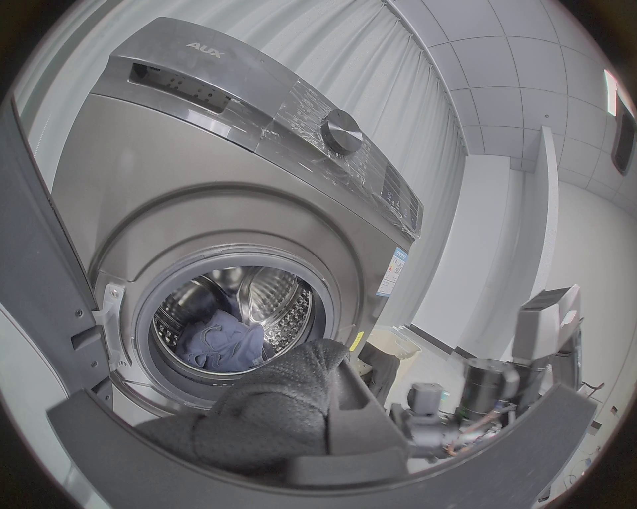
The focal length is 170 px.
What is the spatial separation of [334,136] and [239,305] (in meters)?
0.507

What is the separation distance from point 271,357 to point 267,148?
0.447 metres

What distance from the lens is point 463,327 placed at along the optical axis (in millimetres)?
1701

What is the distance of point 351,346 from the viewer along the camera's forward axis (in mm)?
367

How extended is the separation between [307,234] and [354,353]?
1.093 feet

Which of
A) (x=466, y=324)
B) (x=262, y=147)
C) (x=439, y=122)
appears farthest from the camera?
(x=466, y=324)

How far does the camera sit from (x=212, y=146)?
0.432ft

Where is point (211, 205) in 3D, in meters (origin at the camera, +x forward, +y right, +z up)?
(0.159, -0.110, 0.051)

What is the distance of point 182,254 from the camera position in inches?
6.14

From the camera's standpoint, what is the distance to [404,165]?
116.5 centimetres

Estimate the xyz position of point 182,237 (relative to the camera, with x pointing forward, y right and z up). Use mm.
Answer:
(152, -141, 18)

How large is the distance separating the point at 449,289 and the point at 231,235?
8.529 feet

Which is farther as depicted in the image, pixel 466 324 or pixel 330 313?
pixel 466 324

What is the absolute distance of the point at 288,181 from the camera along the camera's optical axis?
0.183 metres

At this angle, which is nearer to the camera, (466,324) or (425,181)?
(425,181)

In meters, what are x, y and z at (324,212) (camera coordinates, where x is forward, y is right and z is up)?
(0.221, 0.008, 0.054)

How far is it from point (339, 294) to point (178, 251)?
250 mm

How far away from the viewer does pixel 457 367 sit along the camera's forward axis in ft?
4.548

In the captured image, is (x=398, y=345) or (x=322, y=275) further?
(x=398, y=345)

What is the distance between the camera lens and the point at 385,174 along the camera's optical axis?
263 mm

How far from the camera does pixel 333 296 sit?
28.7 centimetres

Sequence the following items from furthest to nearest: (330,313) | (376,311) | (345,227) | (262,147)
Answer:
(376,311)
(330,313)
(345,227)
(262,147)

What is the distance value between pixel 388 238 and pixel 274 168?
0.779 feet
